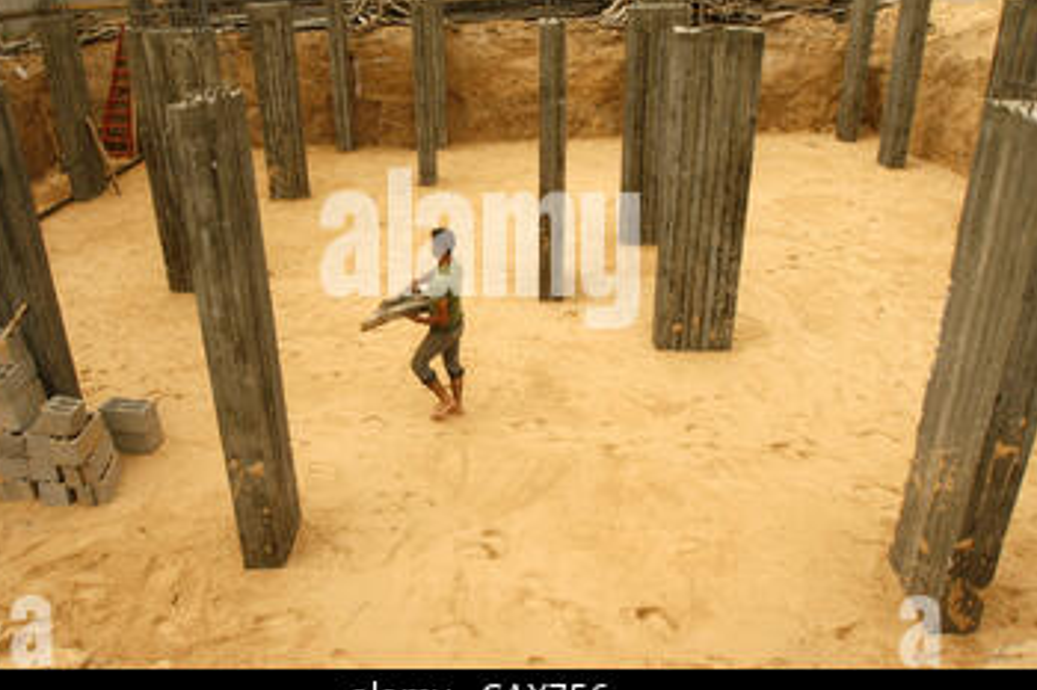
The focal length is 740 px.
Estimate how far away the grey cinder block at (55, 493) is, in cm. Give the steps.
Endpoints: (37, 493), (73, 494)
Real size: about 22.2 cm
Size in the image = sqrt((73 - 37)^2 + (494 - 493)^2) = 36 px
Depth = focal length * real size / size in the image = 740 * 22.2 / 36 = 456.3 cm
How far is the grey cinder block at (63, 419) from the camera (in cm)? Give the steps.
Endpoints: (37, 418), (88, 418)
Real size: about 31.1 cm
Size in the image = 88 - 37 = 51 px
Depth = focal length * real size / size in the image = 740 * 31.1 / 51 = 451.3 cm
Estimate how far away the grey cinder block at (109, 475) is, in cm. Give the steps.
Endpoints: (112, 452), (101, 504)
Real size: about 33.5 cm
Size in the image = sqrt((112 - 101)^2 + (504 - 452)^2) = 53 px
Depth = focal length * real size / size in the image = 740 * 33.5 / 53 = 467.7 cm
